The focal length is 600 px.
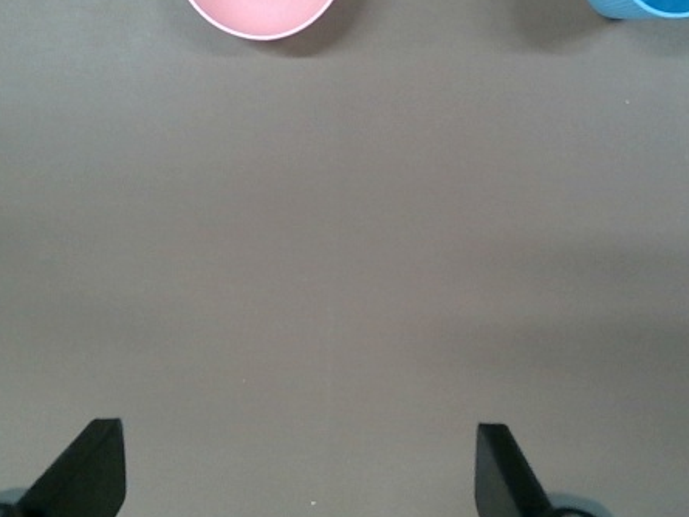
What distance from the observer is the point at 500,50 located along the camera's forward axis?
0.49 meters

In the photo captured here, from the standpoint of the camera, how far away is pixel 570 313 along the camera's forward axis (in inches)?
21.44

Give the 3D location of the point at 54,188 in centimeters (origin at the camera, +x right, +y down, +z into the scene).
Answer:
(-26.6, -6.5, 54.6)

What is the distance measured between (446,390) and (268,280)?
0.644 feet

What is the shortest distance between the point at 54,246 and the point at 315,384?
0.28m

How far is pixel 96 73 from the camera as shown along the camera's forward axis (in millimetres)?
517

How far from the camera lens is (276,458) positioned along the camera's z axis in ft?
1.98

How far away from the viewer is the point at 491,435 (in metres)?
0.14

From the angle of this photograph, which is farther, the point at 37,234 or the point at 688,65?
the point at 37,234

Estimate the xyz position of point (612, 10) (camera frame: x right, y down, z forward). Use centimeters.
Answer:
(20.4, -18.9, 44.1)

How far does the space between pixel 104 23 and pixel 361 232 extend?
0.29 meters

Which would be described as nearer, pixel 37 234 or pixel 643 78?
pixel 643 78

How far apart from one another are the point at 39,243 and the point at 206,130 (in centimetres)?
19.6

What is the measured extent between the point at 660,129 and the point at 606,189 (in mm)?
67

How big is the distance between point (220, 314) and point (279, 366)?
0.07 m

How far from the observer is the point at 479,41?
0.49 metres

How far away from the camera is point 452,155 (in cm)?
51.5

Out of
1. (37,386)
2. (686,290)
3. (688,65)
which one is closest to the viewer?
(688,65)

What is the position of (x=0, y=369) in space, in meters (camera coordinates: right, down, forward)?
(-0.340, 0.109, 0.598)

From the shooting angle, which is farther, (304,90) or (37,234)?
(37,234)

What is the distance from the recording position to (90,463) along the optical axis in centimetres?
13.3

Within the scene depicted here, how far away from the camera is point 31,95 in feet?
1.73

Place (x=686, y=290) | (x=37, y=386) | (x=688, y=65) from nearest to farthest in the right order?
(x=688, y=65)
(x=686, y=290)
(x=37, y=386)
